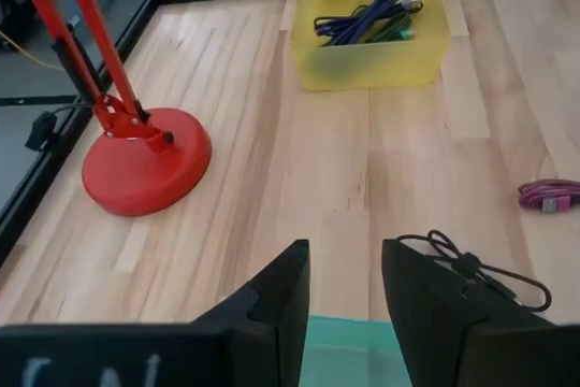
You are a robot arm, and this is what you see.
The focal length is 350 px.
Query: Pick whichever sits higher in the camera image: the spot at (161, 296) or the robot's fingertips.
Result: the robot's fingertips
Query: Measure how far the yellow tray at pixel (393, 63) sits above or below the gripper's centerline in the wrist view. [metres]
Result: up by 0.064 m
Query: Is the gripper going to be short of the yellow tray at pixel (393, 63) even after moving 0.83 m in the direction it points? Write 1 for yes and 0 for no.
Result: 0
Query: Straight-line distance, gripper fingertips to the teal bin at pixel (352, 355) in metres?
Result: about 0.199 m
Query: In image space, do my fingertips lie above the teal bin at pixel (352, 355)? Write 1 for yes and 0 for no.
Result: 1
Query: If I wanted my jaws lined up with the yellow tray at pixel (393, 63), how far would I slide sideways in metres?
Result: right by 0.080 m
